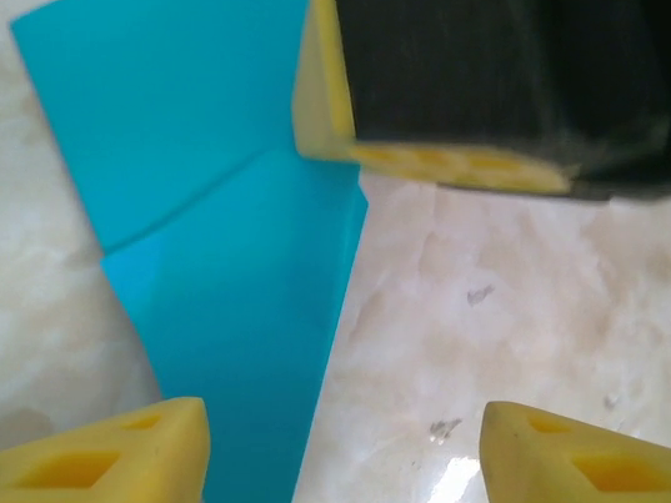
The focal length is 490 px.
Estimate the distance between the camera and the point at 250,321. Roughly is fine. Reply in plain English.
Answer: The point at 250,321 sits about 15 cm away.
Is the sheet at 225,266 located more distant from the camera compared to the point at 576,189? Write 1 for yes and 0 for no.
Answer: 1
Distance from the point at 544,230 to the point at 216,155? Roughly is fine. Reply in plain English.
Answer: I'd say 15 cm.
